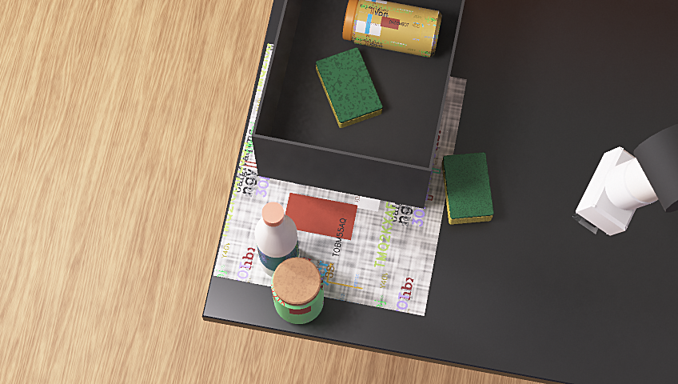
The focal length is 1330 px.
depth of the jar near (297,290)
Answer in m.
1.87 m
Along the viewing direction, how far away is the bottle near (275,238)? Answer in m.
1.83 m
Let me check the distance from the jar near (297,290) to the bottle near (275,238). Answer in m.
0.09 m
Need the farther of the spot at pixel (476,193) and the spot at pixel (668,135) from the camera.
The spot at pixel (476,193)
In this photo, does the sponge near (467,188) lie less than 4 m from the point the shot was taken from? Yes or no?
Yes
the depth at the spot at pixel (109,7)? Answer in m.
3.10 m
